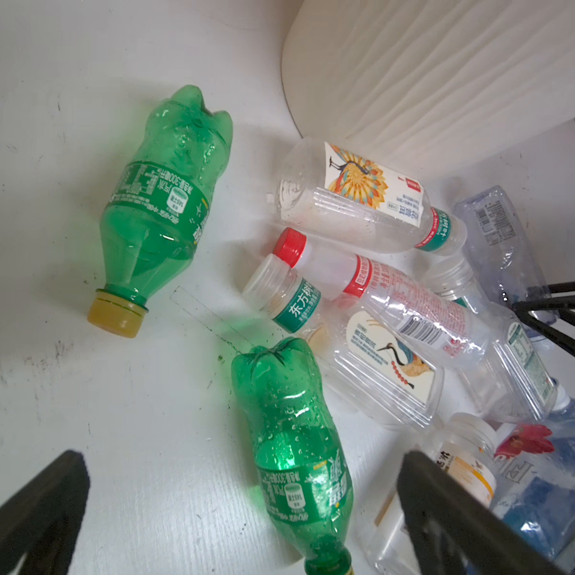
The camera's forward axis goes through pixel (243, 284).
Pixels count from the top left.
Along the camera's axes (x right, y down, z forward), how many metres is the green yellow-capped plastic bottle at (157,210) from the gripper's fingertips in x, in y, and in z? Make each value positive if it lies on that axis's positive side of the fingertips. (-0.049, -0.093, 0.092)
